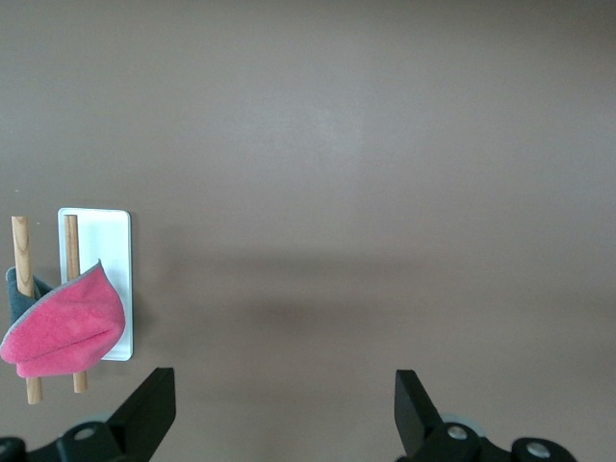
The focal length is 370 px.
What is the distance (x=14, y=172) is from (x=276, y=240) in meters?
0.407

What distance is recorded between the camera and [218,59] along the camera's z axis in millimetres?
532

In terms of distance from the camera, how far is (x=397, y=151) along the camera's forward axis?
0.548 meters

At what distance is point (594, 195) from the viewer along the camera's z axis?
0.554 meters

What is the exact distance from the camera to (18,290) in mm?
449

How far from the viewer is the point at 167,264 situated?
22.61 inches

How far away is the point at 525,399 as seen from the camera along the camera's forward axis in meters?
0.600

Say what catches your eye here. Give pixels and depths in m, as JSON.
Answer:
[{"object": "towel", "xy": [67, 328], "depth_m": 0.453}]

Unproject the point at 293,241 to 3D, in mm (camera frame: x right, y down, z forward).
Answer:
(-27, 9, 567)

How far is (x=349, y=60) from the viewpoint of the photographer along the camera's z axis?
53.1 centimetres

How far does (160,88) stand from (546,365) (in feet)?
2.401

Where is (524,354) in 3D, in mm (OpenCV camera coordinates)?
(339, 190, 589)

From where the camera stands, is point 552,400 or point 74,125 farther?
point 552,400

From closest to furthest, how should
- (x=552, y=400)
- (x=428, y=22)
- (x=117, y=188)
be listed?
(x=428, y=22)
(x=117, y=188)
(x=552, y=400)

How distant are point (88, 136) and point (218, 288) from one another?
29.8 centimetres

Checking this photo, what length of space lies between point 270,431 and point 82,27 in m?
0.678

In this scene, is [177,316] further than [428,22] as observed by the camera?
Yes

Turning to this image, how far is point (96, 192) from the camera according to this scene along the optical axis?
1.836 feet
